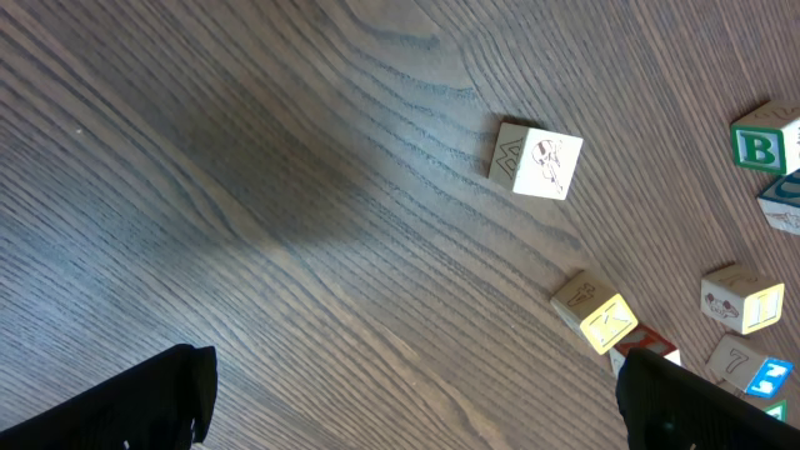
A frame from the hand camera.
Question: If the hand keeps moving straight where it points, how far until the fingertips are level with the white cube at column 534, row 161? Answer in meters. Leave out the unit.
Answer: 0.110

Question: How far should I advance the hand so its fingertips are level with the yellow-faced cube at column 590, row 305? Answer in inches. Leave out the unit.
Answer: 4.5

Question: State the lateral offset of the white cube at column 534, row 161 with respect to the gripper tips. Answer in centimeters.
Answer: 6.2 to the right

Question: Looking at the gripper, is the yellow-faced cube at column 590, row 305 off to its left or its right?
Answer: right

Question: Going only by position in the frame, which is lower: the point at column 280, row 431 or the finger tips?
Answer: the point at column 280, row 431

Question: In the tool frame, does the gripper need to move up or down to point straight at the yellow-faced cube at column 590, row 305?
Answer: down

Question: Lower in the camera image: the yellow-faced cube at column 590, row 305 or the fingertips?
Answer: the fingertips

